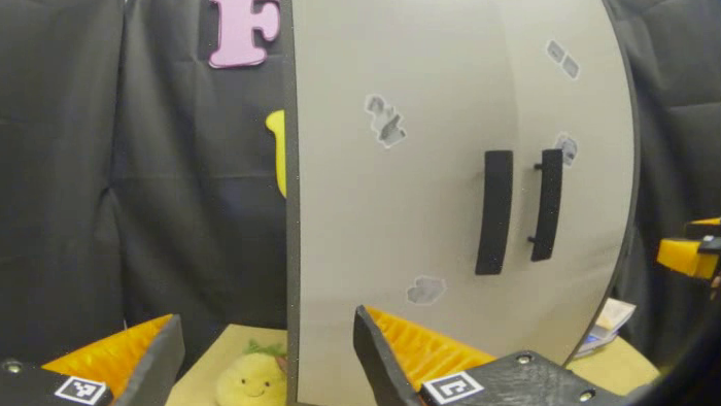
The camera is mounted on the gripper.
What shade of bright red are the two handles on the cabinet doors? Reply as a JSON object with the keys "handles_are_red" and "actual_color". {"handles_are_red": false, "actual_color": "black"}
Between pixel column 232, row 163 and pixel column 316, row 249, which is nearer the lens? Tell me briefly. Pixel column 316, row 249 is nearer the lens.
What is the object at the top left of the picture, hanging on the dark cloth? A pink letter F
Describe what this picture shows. A tall pale cabinet with two dark handles and some gray patches on its doors stands in front of black cloth. Colorful letter shapes hang on the cloth to the left, and a smiling plush toy sits on the surface below. Black and orange gripper fingers reach in along the bottom edge.
Depth ordering question: the yellow plush toy at column 250, row 386 in front of pixel column 200, row 322 relative to the camera? (Y/N) Y.
